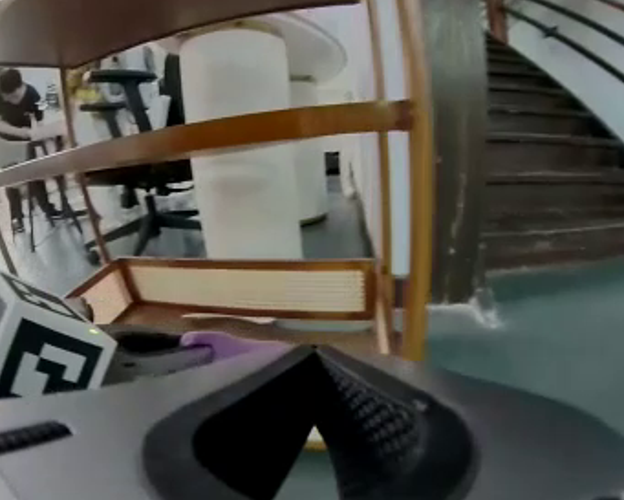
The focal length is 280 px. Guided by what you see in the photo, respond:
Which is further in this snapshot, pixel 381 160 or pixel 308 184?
pixel 308 184

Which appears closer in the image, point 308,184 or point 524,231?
point 524,231

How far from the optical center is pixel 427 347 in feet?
1.814

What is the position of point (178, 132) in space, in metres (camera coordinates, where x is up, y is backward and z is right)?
(0.088, -0.188, -0.104)

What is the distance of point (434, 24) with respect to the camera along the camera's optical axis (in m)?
0.429

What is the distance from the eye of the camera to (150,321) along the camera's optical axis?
60.6cm

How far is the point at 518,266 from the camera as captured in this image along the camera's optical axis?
75.0cm

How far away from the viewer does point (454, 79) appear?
0.467 metres

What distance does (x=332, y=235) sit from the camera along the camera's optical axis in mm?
1251

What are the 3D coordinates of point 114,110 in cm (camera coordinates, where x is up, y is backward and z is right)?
(63.9, -105.6, -95.8)

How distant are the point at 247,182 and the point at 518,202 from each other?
96.1 centimetres

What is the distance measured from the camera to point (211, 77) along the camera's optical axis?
0.543 m

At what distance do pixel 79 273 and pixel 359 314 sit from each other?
111.2cm

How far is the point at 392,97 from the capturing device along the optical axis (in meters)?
0.508

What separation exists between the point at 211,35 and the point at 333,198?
1.383 m

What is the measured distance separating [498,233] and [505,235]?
2.5 centimetres

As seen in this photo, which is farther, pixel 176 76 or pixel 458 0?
pixel 176 76

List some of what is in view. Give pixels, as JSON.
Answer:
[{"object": "staircase", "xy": [590, 185]}]
